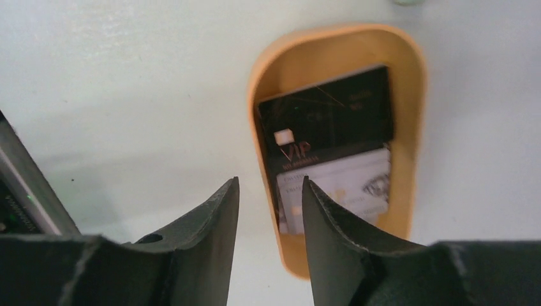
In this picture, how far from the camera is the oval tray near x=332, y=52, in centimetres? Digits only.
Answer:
16.3
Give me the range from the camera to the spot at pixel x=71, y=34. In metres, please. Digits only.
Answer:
0.155
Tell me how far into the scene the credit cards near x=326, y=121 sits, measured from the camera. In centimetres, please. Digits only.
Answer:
17.6
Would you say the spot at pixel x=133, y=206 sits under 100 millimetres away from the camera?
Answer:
No
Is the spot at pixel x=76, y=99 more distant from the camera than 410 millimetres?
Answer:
No
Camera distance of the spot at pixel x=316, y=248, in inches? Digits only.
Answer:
3.8
